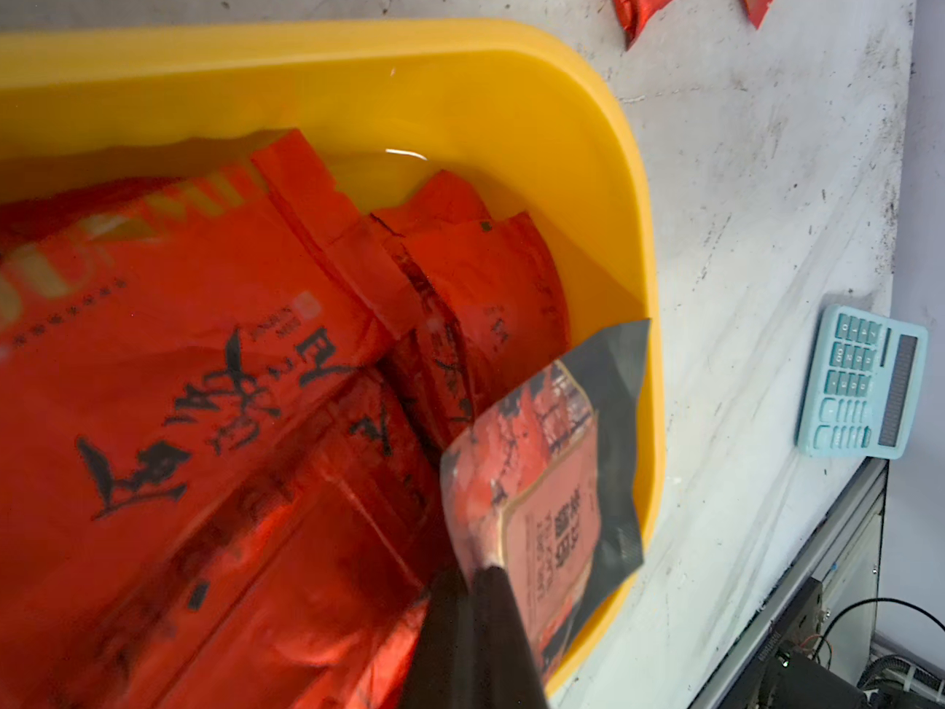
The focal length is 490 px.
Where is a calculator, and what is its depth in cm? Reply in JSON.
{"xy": [871, 351], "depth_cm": 42.8}
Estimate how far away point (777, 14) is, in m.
0.293
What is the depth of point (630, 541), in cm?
14.6
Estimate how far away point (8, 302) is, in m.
0.076
